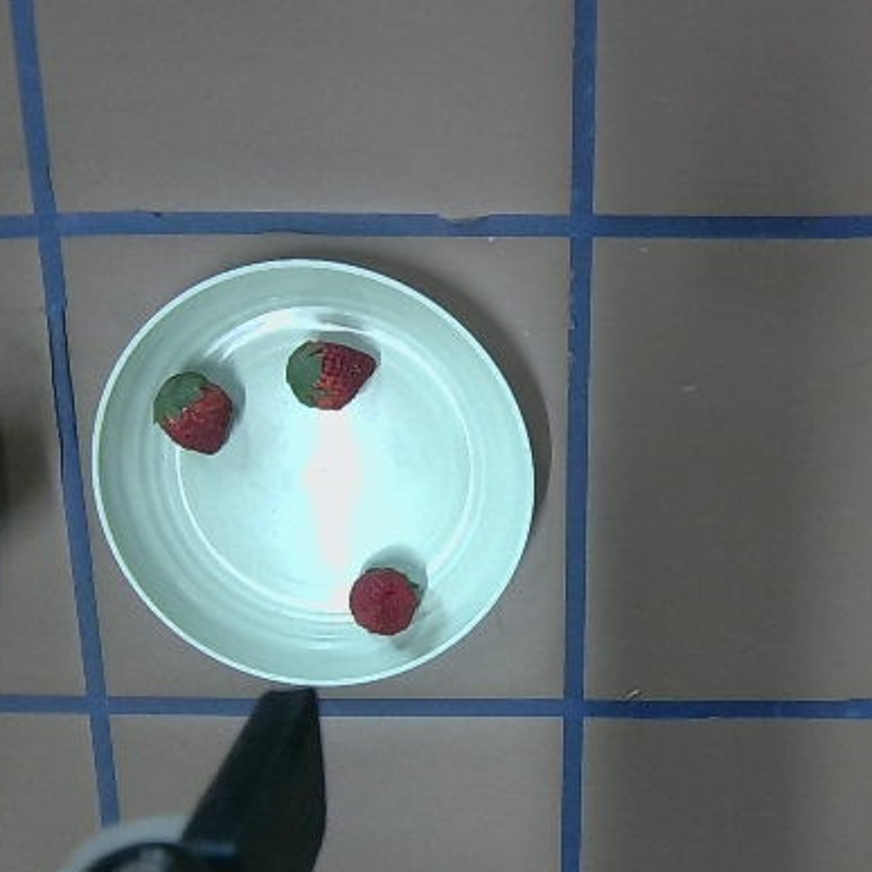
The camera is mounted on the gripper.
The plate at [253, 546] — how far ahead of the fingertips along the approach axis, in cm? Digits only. 32.6
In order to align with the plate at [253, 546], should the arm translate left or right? left
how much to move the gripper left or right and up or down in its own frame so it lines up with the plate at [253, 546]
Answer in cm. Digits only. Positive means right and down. -16.4, 7.5
